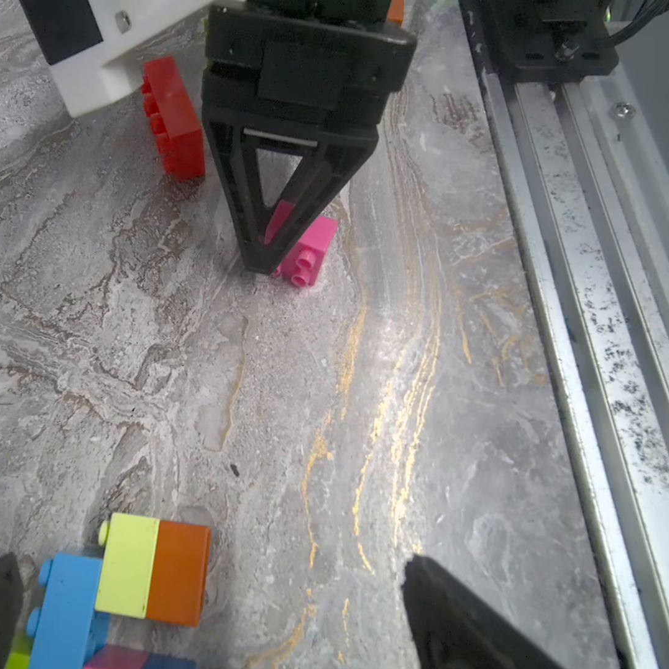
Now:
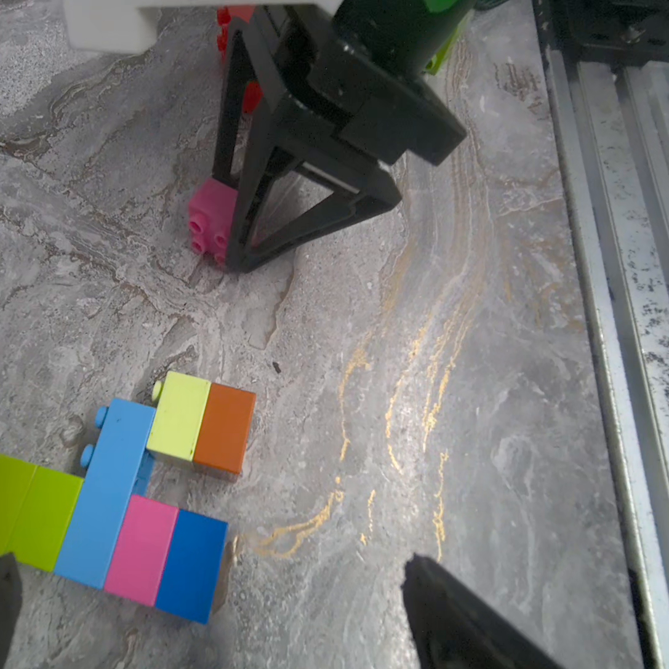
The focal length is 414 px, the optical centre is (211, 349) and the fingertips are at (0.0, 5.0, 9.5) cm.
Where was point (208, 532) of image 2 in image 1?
out of view
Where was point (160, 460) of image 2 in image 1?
[112, 617]
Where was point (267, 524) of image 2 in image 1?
[238, 654]
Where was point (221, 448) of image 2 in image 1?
[175, 599]
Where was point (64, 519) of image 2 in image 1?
out of view
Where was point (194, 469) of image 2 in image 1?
[150, 620]
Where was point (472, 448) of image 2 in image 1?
[445, 535]
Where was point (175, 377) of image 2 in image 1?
[121, 518]
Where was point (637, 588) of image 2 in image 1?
out of view
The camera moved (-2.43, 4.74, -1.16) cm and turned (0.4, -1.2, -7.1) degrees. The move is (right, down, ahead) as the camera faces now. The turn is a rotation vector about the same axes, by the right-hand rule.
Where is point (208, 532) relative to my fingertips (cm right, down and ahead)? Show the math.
In image 1: out of view, so can't triangulate
Depth ≈ 15.1 cm
Right of the camera ≈ -0.1 cm
Down from the camera ≈ 6.2 cm
Offset = (right, down, depth) - fingertips = (-0.1, 6.2, 15.1) - (0.0, 5.0, 9.5) = (-0.1, 1.2, 5.6) cm
Is that point where the fingertips would close? no
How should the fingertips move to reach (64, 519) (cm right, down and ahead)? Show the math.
In image 1: out of view, so can't triangulate
Depth ≈ 15.4 cm
Right of the camera ≈ -5.4 cm
Down from the camera ≈ 5.9 cm
Offset = (right, down, depth) - fingertips = (-5.4, 5.9, 15.4) - (0.0, 5.0, 9.5) = (-5.4, 0.9, 5.9) cm
Is that point where the fingertips would close? no
